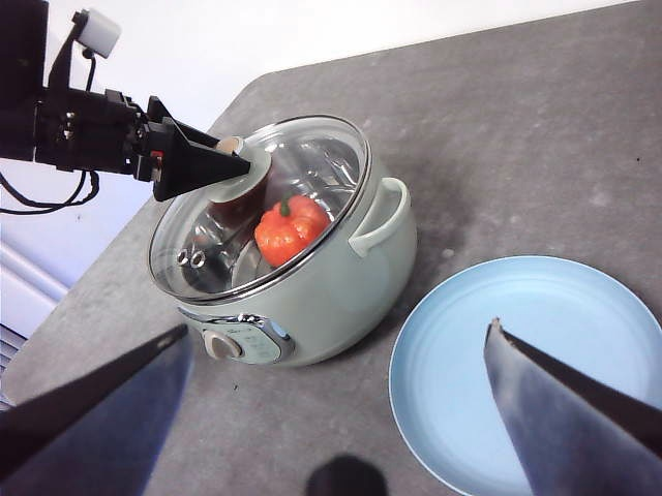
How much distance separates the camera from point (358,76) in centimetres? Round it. approximately 81 centimeters
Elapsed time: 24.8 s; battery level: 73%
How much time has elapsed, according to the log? The elapsed time is 24.8 s.
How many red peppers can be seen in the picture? Just one.
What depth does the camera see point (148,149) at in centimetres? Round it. approximately 35 centimeters
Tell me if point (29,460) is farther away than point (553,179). no
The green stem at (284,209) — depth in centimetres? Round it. approximately 47 centimeters
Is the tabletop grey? Yes, the tabletop is grey.
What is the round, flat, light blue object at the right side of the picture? It is a light blue plate.
